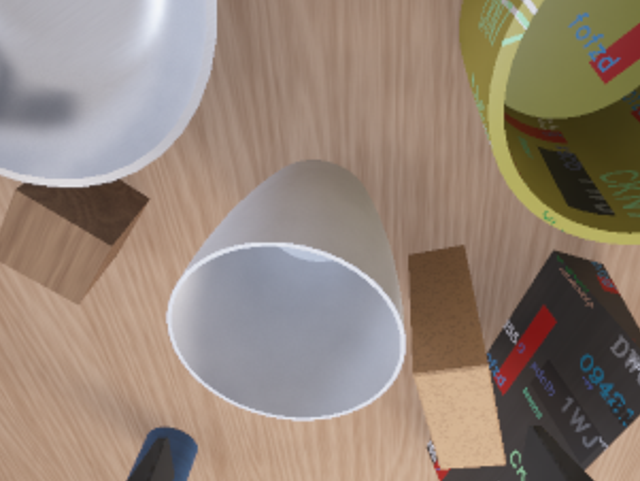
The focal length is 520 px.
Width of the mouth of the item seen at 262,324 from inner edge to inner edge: 0.071 metres
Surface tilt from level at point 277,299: 79°
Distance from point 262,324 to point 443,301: 0.071 metres
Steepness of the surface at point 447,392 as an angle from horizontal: 0°
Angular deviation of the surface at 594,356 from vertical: 19°
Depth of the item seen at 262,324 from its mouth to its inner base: 0.077 metres
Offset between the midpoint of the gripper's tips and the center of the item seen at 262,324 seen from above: 0.028 metres
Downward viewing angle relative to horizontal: 57°
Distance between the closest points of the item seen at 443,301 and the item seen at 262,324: 0.009 metres
